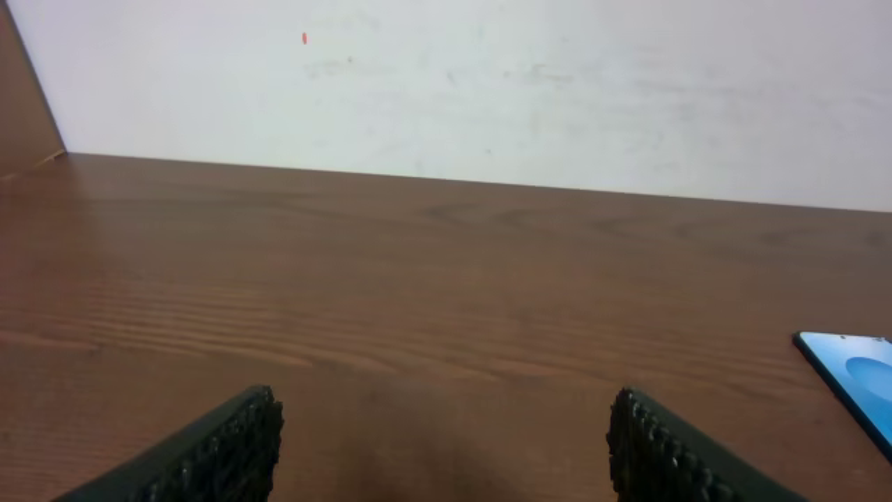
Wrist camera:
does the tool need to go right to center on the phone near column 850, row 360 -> Yes.
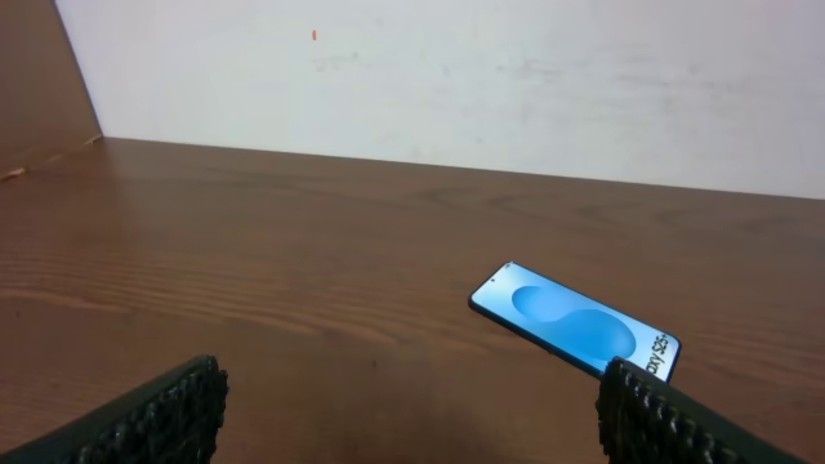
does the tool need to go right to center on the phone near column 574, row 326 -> Yes.
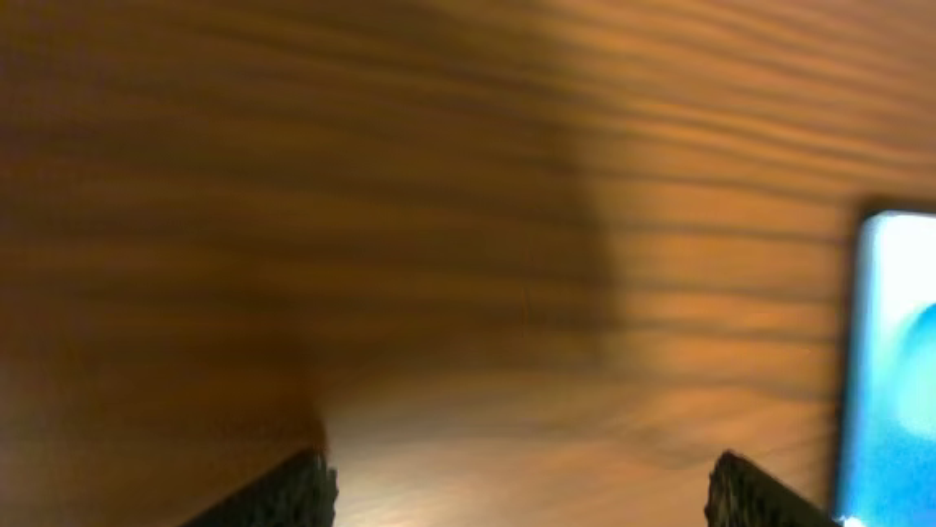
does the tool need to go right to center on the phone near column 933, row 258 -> Yes.
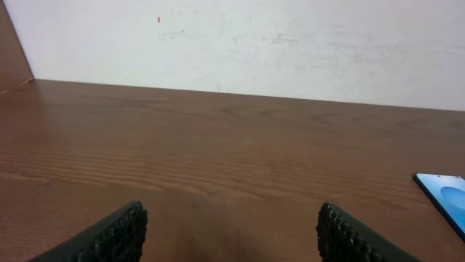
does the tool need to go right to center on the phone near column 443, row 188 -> Yes.
